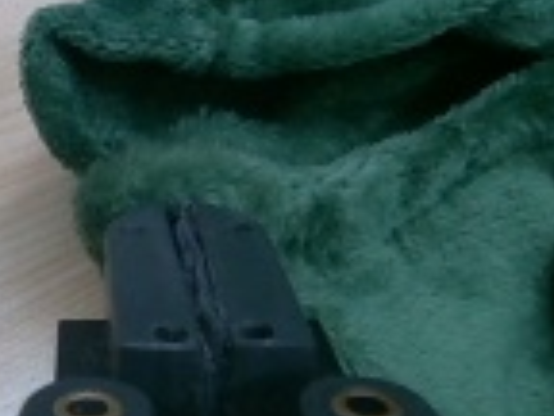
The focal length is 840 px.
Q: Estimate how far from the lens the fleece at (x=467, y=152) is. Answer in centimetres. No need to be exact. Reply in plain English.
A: Around 15 centimeters.
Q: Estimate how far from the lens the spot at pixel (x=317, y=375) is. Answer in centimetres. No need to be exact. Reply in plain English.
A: Around 8 centimeters.
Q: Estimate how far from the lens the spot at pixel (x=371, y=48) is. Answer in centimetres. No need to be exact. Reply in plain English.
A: Around 14 centimeters.
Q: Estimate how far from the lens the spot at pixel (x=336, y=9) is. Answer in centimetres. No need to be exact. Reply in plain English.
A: Around 15 centimeters.
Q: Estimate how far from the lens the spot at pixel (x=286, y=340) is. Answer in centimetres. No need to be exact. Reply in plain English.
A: Around 8 centimeters.
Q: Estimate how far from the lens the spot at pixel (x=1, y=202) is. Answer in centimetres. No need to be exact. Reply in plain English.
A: Around 18 centimeters.
